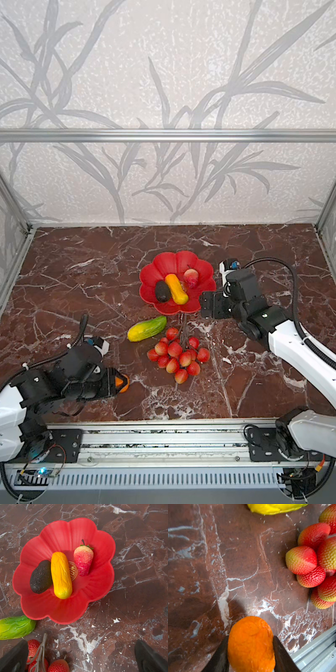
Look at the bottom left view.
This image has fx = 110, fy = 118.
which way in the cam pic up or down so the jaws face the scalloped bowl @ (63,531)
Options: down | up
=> up
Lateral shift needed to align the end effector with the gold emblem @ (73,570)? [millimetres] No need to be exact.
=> left: 16 mm
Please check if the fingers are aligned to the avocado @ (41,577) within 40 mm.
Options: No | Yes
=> No
